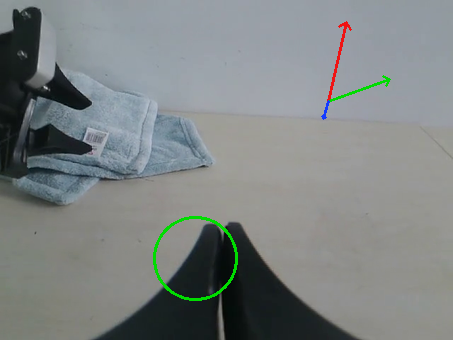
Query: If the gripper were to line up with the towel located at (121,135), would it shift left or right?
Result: left
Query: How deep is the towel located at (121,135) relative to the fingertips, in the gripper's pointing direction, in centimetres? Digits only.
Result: 38.0
